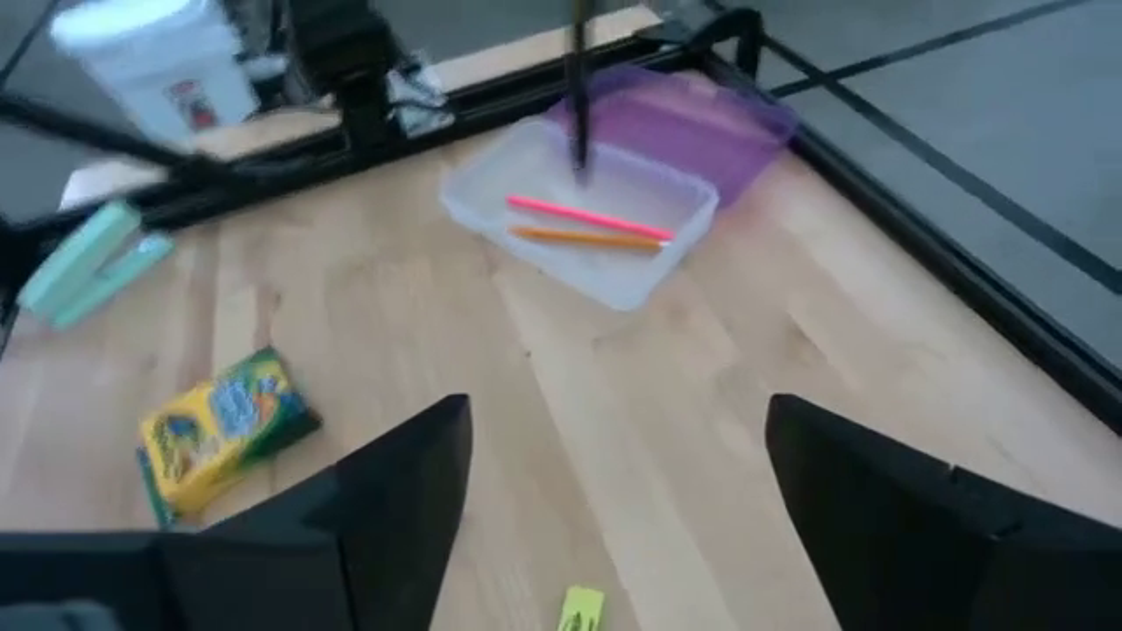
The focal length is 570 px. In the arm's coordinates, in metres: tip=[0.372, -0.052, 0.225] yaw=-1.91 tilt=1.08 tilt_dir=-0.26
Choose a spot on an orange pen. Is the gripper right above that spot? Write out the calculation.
Orange pen: pixel (588, 239)
Spot straight below the gripper: below the image
Gap right in the image ≈ -0.023 m
Gap up in the image ≈ 0.303 m
Image right, in the arm's axes = (cos(yaw), sin(yaw)) = (cos(-1.91), sin(-1.91)) = (-0.333, -0.943)
Image up, in the arm's axes = (-sin(yaw), cos(yaw)) = (0.943, -0.333)
Move = gap right * image right + gap up * image up = -0.023 * (-0.333, -0.943) + 0.303 * (0.943, -0.333) = (0.293, -0.079) m
Goal = tip + move = (0.372, -0.052) + (0.293, -0.079) = (0.665, -0.131) m
Length of the move = sqrt(0.293^2 + (-0.079)^2) = 0.303 m
Lined up (within 0.02 m)? 0.303 >= 0.02, so no
